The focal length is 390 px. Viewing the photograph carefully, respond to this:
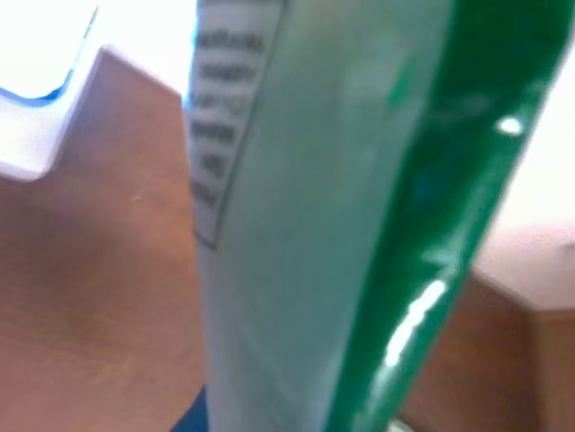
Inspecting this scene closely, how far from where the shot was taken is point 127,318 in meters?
0.283

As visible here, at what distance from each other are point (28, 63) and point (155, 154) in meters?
0.127

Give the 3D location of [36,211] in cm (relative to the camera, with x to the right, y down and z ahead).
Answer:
(-17.7, -0.3, 26.2)

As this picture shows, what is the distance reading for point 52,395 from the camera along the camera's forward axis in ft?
0.789

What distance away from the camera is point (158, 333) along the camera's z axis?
0.968 ft

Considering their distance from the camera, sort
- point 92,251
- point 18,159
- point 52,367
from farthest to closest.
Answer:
point 92,251 → point 52,367 → point 18,159

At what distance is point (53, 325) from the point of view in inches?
9.86

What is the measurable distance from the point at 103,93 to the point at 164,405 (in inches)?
10.03

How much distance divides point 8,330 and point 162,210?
0.138 m

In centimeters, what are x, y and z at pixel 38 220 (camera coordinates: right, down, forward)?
(-17.5, 0.3, 26.1)

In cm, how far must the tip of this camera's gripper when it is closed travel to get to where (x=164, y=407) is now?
23.4

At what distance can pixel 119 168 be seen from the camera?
0.308 meters

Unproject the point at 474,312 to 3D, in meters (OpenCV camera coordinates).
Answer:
(0.283, 0.146, 0.607)

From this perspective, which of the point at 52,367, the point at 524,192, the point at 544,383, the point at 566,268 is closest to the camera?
the point at 52,367

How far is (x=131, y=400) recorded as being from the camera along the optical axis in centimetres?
27.0

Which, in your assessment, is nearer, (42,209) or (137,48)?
(42,209)

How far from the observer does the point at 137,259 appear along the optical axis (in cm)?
29.9

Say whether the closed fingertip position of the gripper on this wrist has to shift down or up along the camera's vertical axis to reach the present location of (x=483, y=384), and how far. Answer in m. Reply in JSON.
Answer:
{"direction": "down", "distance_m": 0.205}

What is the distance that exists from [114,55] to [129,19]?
0.047 meters

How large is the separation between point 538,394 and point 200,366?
2.022 ft

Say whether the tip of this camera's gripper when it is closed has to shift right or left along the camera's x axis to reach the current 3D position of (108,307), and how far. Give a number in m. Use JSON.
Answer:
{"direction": "left", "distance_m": 0.125}

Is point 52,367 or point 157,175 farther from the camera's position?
point 157,175

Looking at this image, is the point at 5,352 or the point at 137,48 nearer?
the point at 5,352

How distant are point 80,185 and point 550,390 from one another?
0.744 meters

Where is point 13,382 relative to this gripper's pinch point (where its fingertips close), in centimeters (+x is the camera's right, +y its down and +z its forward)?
(-16.4, 6.9, 13.5)

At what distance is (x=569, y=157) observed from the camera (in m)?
0.359

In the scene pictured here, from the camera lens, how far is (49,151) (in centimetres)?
23.1
